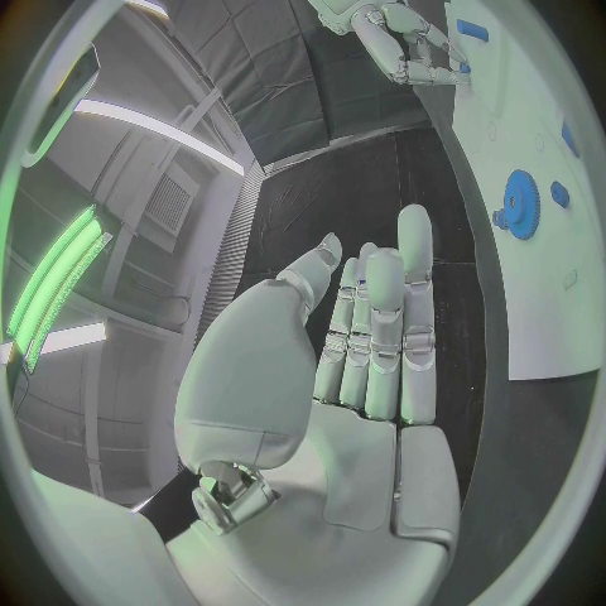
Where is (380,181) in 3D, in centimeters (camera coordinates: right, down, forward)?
(43.5, -57.8, 85.3)

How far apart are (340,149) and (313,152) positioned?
266mm

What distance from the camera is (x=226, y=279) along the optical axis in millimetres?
1329

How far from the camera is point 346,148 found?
1.061 meters

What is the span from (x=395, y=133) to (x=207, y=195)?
87.89 inches

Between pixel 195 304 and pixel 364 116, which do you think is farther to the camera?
pixel 195 304

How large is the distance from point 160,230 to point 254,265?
141.1 centimetres

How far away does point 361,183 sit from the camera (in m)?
0.913

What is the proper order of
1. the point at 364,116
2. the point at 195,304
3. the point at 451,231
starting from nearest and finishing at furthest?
the point at 451,231
the point at 364,116
the point at 195,304

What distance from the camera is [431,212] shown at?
675 mm

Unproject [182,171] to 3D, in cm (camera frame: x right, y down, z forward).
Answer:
(-155.5, -134.1, 157.4)

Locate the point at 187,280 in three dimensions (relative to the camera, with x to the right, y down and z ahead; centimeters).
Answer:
(-129.8, -20.5, 160.5)

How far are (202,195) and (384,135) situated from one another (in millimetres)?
2182

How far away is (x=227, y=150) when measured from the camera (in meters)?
2.301

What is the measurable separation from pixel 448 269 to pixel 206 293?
1.781 metres

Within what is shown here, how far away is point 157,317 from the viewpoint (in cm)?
149.3

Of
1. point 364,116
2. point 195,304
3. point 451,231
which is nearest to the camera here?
point 451,231

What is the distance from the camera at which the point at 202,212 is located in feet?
5.983

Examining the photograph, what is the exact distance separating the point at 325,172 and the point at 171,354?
199.0 cm

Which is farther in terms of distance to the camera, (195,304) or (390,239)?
(195,304)

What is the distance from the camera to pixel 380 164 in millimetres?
879

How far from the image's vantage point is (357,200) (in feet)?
2.942

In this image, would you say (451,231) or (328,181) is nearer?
(451,231)
